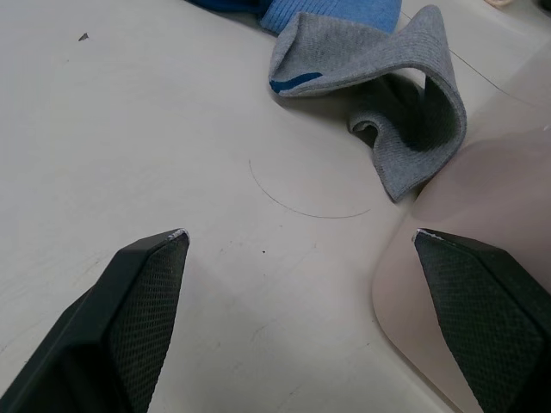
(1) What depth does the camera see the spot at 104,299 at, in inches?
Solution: 2.4 in from the camera.
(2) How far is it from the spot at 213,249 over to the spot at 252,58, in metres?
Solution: It comes to 0.122 m.
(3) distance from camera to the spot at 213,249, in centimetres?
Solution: Depth: 14.0 cm.
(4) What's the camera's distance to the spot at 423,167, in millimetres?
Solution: Maybe 171 mm.
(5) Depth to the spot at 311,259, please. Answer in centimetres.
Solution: Depth: 15.0 cm.
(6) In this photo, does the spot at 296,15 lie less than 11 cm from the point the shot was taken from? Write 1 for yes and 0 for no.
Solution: 0
